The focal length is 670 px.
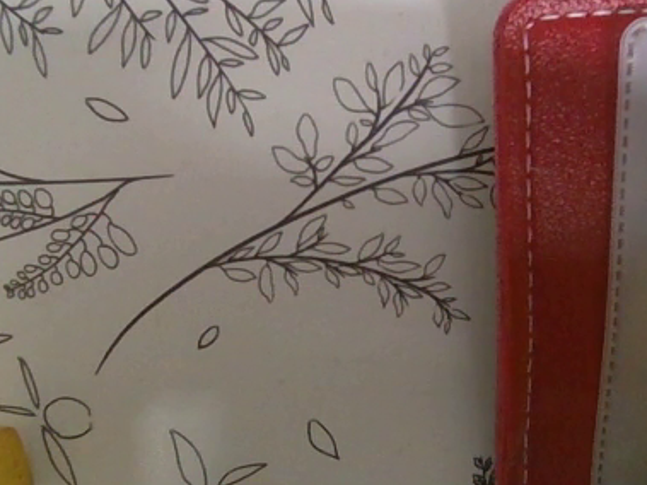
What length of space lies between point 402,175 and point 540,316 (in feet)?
0.086

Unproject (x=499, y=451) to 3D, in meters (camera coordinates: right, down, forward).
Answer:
(0.025, 0.030, 0.095)

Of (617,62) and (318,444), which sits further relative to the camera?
(318,444)

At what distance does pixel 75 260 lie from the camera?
0.093 metres

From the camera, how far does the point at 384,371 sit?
0.095 m

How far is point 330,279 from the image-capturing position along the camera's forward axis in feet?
0.304

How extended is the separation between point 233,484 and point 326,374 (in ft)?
0.071

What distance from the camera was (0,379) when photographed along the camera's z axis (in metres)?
0.096

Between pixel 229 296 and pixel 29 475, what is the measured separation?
3.7cm

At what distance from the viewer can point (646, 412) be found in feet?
0.297

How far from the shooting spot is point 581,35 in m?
0.076

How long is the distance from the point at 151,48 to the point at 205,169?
1.7 cm

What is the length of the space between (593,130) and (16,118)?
2.94 inches

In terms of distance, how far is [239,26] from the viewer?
0.086 meters

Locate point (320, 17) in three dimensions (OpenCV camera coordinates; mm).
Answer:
(0, -29, 86)

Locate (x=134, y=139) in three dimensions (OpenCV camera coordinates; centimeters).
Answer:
(-2.5, -1.4, 8.9)

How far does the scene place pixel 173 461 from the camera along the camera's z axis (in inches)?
3.87

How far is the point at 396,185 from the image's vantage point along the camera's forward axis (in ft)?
0.295

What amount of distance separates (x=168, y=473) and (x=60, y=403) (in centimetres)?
1.8
